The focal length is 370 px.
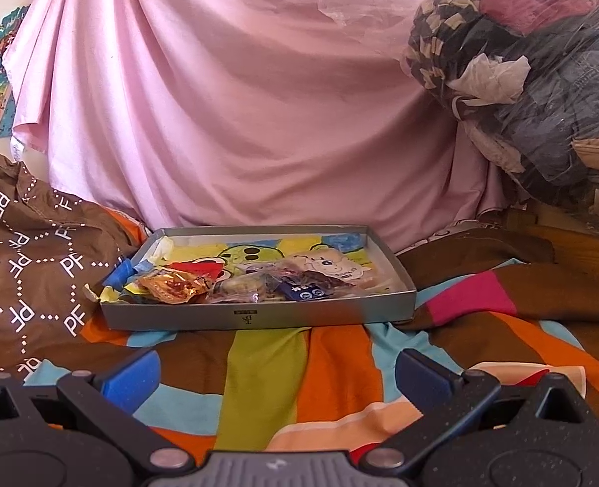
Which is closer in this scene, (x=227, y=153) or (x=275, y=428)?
(x=275, y=428)

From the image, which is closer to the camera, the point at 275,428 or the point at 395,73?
the point at 275,428

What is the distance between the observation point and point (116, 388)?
3.47 inches

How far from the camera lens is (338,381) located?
308 mm

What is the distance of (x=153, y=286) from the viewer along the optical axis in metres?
0.361

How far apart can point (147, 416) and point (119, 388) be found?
224mm

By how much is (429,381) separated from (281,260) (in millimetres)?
363

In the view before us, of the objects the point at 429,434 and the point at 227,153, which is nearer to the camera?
the point at 429,434

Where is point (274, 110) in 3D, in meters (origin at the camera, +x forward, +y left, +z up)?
(0.609, 0.040, 0.230)

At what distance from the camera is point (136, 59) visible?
0.583 meters

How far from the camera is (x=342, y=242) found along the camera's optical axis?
1.932 ft

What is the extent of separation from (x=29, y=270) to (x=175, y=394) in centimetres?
23.2

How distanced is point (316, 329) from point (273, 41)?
19.48 inches

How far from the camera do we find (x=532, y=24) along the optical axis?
0.315 meters

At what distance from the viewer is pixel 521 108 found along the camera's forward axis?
371 millimetres

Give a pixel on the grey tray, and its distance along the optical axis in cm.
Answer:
(259, 314), 36.4 cm

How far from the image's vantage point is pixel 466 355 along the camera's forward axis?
29.2cm

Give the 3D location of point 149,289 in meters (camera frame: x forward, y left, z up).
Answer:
(0.354, 0.154, -0.047)
